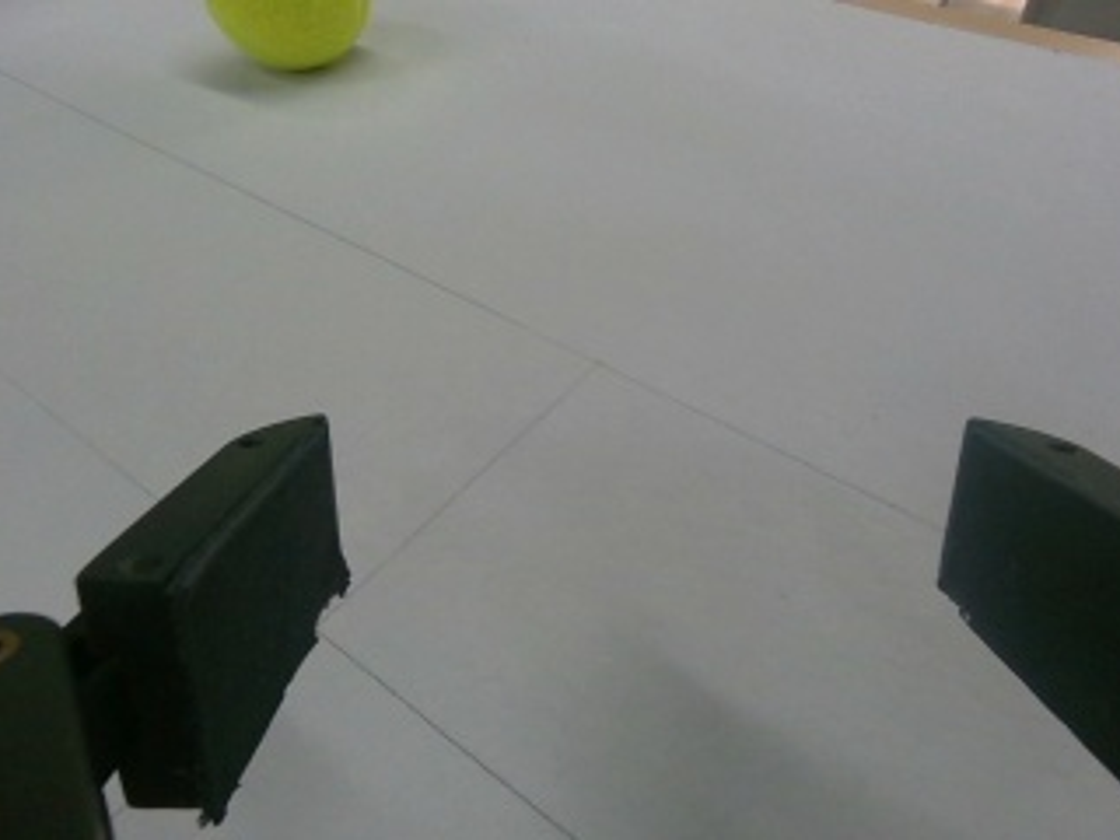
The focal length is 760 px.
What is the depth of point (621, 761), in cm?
12.7
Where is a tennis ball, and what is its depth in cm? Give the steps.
Location: (285, 36)
Edge pixels: (229, 35), (358, 35)
Size in the image = 358 - 229 = 129 px
True size: about 4.9 cm
Distance = focal length * true size / size in the image = 760 * 4.9 / 129 = 28.9 cm
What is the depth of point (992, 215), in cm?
24.8
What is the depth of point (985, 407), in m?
0.186
